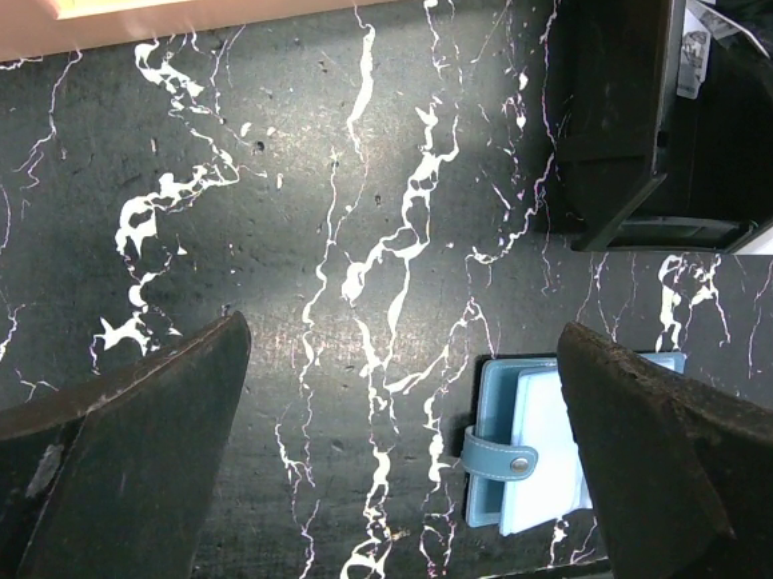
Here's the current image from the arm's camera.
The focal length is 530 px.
As viewed by the camera, the card holder at pixel (524, 452) sits, relative to the gripper fingers, on the right.
the location of the card holder at pixel (524, 452) relative to the black tray at pixel (617, 99), in camera left/right, up/down, forward/back: 0.042 m to the left, 0.187 m down and 0.023 m forward
